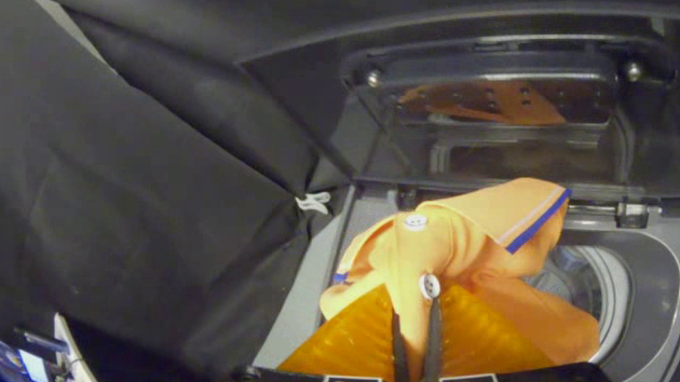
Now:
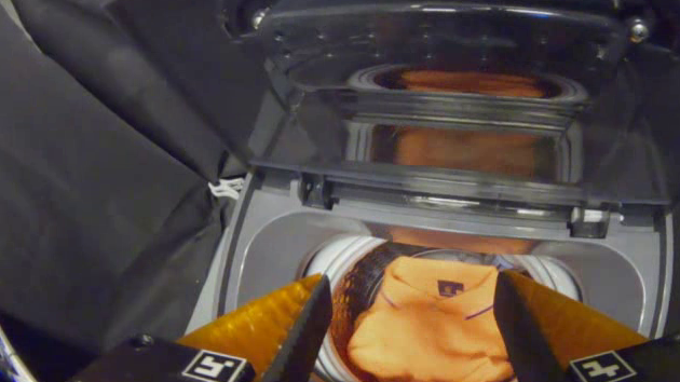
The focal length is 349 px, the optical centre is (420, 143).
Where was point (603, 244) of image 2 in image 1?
[645, 233]
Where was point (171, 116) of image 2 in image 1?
[260, 138]
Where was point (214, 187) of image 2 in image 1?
[301, 201]
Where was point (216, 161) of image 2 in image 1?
[303, 177]
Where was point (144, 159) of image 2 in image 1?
[234, 178]
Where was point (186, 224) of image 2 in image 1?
[274, 236]
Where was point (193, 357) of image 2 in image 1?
on the gripper
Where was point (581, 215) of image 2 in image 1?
[624, 209]
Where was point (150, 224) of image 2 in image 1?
[240, 238]
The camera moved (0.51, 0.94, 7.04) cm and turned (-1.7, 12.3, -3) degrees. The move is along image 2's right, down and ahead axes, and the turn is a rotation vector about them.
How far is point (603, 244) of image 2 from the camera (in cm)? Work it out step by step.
In image 1: (645, 233)
Lens distortion: too large to triangulate
Depth by eye ≈ 19.7 cm
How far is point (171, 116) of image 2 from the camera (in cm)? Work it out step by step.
In image 1: (260, 138)
Lens distortion: too large to triangulate
Depth by eye ≈ 69.5 cm
